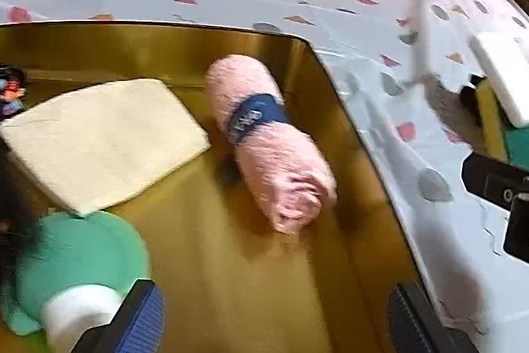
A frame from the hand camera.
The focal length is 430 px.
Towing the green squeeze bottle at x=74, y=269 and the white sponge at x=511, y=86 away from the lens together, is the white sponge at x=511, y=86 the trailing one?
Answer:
no
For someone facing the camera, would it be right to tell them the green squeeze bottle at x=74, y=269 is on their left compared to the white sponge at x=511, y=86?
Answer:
no
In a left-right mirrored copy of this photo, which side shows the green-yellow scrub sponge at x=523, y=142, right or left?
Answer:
left
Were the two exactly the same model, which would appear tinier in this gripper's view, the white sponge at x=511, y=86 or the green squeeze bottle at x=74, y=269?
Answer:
the white sponge
